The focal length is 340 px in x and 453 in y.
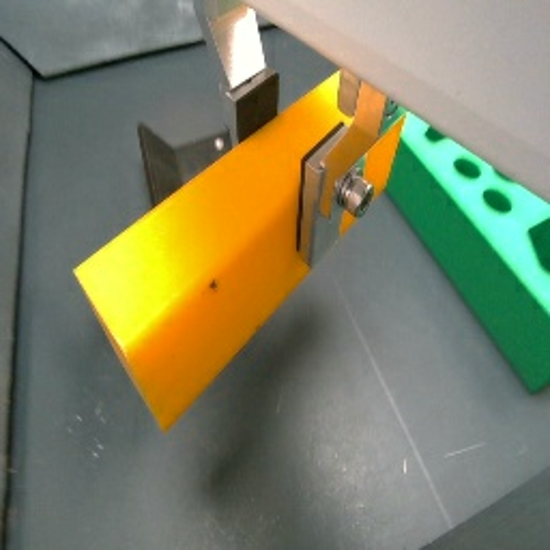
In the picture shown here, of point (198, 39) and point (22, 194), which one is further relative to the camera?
point (198, 39)

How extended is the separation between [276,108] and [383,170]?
74mm

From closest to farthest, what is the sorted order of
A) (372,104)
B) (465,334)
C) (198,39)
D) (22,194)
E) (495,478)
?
(372,104) < (495,478) < (465,334) < (22,194) < (198,39)

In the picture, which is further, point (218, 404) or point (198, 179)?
point (218, 404)

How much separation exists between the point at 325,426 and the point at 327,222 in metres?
0.13

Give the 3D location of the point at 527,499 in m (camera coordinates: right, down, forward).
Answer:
(0.153, 0.100, 0.197)

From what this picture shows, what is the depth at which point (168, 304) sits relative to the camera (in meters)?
0.11

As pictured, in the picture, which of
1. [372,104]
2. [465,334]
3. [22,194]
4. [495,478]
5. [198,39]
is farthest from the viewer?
[198,39]

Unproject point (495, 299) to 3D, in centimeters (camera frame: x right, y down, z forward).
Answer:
(16.7, 1.4, 24.5)

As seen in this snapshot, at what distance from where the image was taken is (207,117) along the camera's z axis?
0.39 metres

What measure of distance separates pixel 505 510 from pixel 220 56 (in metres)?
0.24

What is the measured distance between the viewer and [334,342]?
0.26 metres

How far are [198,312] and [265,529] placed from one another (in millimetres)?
134

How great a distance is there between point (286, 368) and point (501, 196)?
0.651ft

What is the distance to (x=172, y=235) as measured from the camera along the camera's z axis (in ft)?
0.40

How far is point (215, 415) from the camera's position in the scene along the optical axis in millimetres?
232

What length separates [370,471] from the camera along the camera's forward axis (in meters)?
0.21

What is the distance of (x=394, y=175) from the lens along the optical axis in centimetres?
31.6

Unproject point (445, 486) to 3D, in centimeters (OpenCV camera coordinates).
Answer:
(11.2, 10.0, 21.0)

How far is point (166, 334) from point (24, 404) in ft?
0.64

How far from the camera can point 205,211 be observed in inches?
5.03

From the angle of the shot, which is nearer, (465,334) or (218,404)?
(218,404)

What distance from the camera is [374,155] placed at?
173 millimetres
